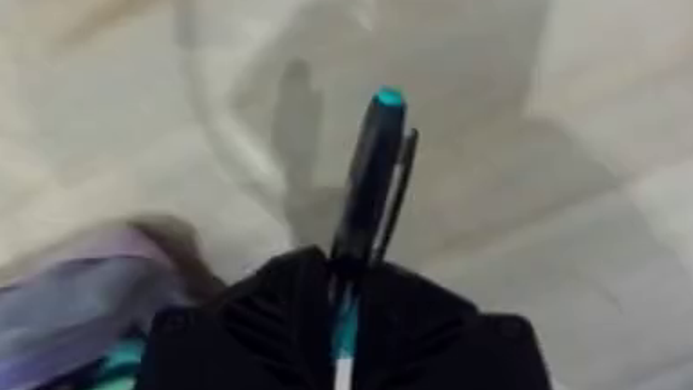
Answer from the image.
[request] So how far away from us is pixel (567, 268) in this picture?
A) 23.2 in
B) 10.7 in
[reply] B
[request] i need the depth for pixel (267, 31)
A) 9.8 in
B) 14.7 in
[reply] A
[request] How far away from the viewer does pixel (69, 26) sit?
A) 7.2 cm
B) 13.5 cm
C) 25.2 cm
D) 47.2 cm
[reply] C
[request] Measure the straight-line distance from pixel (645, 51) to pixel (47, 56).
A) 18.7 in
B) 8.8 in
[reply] B
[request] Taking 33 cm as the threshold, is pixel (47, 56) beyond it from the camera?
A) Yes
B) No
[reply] B
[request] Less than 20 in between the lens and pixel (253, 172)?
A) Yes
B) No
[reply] A
